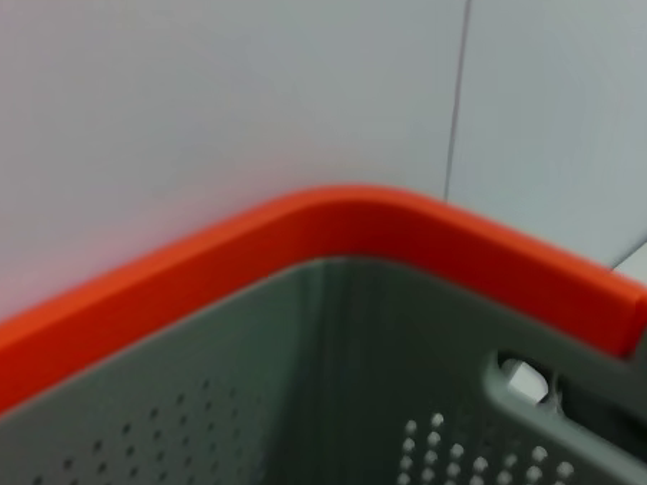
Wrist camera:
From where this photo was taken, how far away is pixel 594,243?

534 millimeters

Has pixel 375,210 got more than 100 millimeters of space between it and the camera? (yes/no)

Yes

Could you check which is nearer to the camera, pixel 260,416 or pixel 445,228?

Pixel 445,228

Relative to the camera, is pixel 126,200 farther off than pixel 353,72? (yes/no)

No

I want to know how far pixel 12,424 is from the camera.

243 millimeters

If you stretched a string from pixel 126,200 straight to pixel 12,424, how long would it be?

70 millimeters

